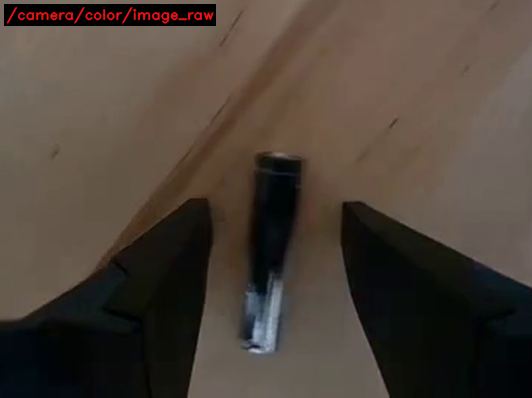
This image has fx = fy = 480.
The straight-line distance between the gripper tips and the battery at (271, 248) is 6 millimeters.
